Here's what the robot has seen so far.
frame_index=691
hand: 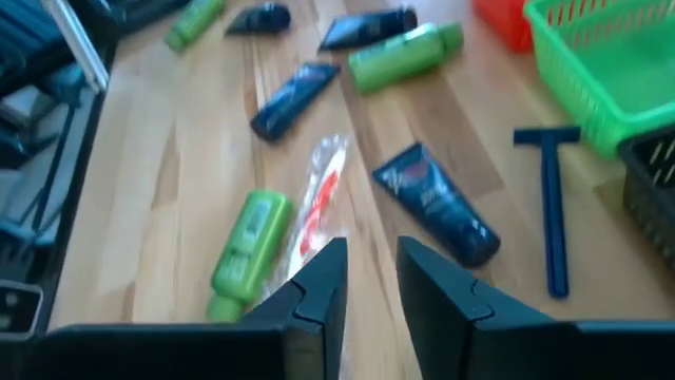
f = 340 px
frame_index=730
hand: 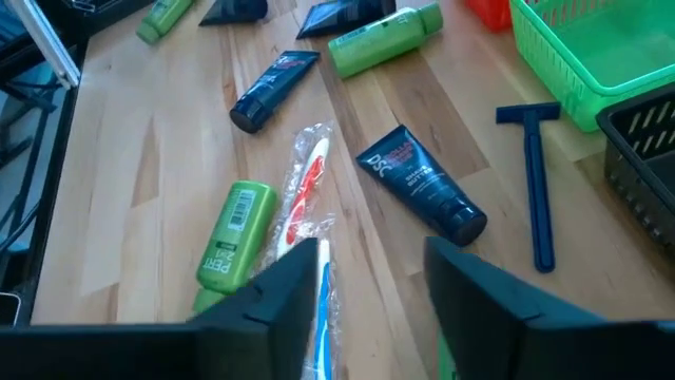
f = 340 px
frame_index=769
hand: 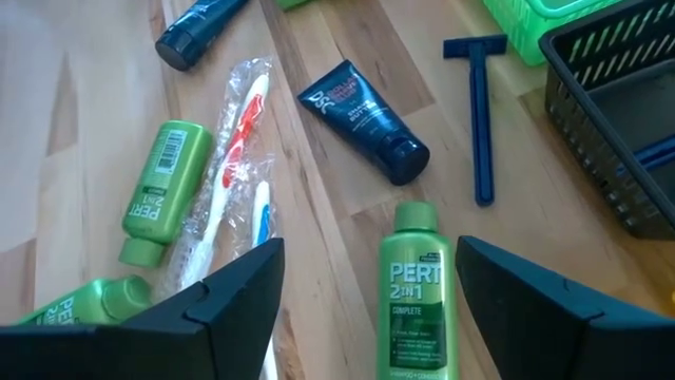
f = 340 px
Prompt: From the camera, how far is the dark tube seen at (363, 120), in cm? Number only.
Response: 19.9

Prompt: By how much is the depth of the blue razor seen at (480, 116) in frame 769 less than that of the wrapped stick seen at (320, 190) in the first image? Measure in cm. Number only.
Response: 6.4

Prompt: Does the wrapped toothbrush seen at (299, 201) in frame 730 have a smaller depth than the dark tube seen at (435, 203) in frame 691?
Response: no

